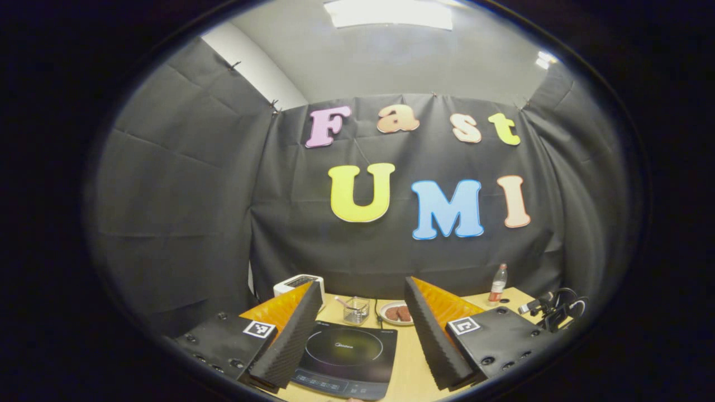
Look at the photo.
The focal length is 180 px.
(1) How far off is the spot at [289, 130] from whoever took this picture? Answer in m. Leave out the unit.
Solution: 1.144
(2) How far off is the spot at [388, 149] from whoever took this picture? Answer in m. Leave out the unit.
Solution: 0.946
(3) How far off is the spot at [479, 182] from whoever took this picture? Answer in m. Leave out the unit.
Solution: 0.800
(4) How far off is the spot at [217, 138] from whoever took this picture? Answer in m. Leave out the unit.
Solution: 0.727
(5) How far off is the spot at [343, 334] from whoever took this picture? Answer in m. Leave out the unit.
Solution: 0.415
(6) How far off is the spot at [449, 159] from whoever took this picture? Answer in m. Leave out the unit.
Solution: 0.862
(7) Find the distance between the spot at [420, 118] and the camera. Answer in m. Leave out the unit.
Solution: 0.951
